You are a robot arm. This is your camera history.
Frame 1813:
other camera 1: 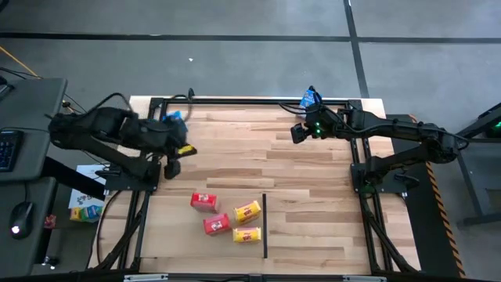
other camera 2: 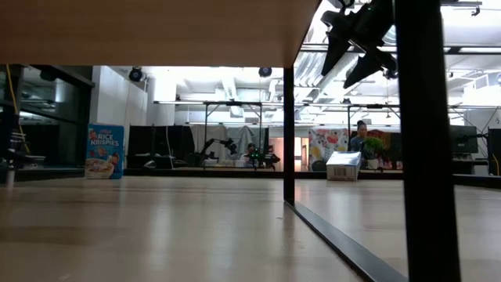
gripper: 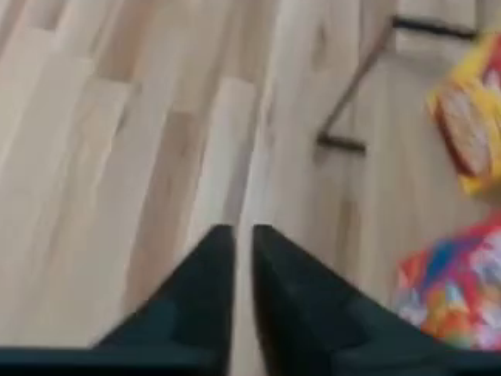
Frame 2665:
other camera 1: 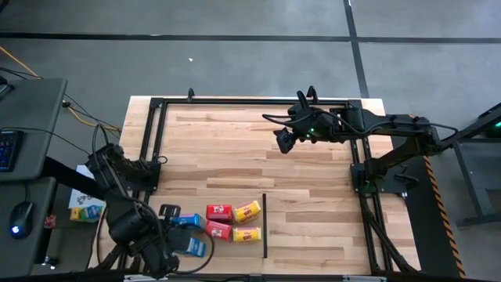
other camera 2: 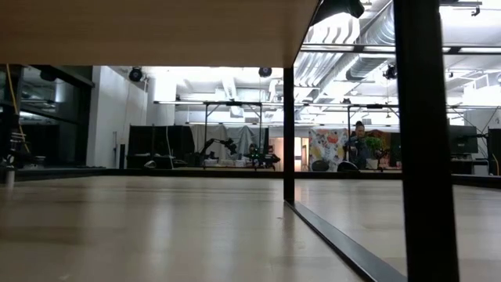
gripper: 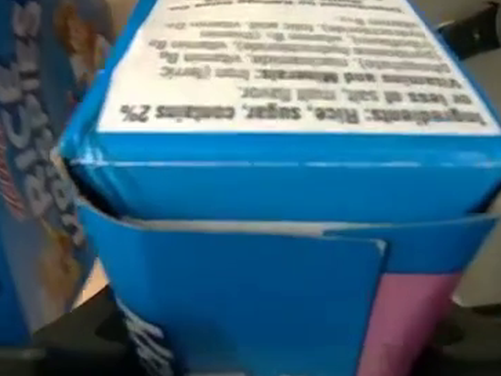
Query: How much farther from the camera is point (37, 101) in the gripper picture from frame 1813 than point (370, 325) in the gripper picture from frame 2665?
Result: 0.412 m
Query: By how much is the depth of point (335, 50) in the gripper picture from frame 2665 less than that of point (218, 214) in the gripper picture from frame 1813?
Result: 0.398 m
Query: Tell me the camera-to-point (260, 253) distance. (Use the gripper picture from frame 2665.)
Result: approximately 0.052 m
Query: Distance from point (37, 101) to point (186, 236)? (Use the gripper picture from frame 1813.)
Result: approximately 0.199 m
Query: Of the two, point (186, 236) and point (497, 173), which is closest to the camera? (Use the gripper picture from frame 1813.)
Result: point (497, 173)
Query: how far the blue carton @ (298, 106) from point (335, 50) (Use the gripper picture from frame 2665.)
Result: approximately 0.015 m
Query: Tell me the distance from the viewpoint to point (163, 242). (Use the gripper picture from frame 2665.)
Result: approximately 0.050 m
